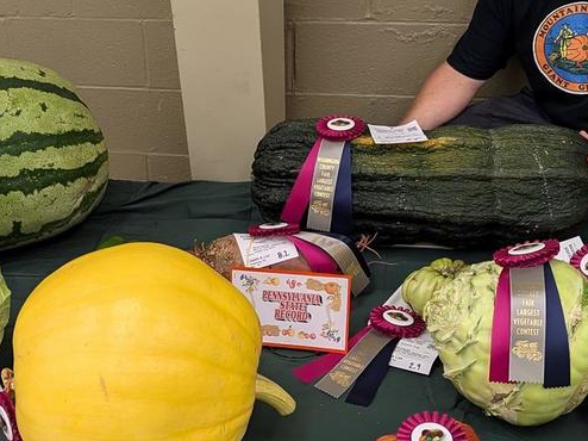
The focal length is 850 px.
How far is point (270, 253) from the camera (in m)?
2.049
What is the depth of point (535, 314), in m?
1.473
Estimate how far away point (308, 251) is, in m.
2.092
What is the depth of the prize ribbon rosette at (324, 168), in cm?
230.3
